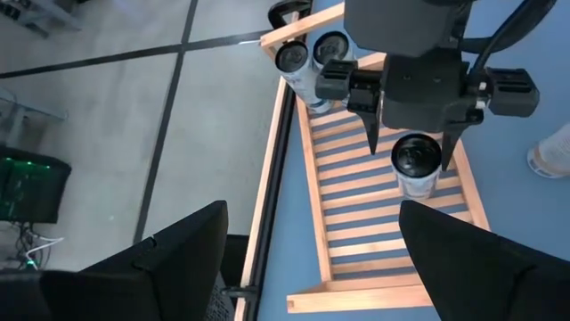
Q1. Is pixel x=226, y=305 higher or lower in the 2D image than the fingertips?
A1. Pixel x=226, y=305 is lower in the 2D image.

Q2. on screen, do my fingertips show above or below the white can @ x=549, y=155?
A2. In the frame, the fingertips are below the white can @ x=549, y=155.

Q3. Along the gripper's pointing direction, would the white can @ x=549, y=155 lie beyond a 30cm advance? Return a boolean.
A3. False

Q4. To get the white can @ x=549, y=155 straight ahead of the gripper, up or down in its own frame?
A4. Shift down.

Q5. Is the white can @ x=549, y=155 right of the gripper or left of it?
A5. I'd say right.

